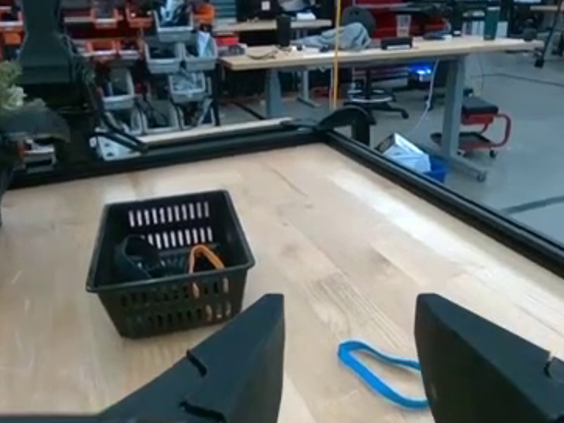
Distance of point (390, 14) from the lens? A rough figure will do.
Approximately 3.1 m.

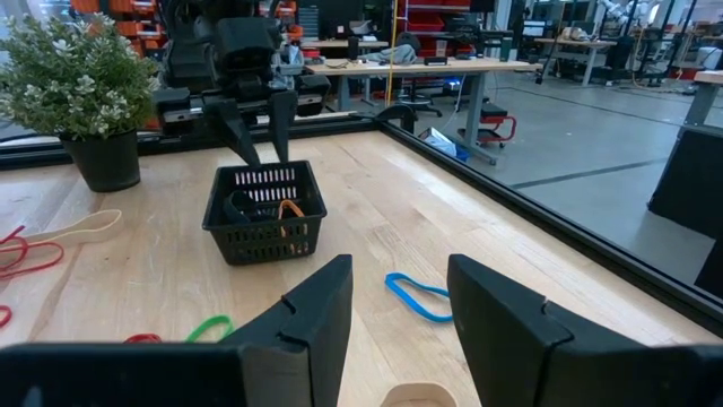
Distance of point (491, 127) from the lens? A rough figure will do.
Approximately 3.5 m.

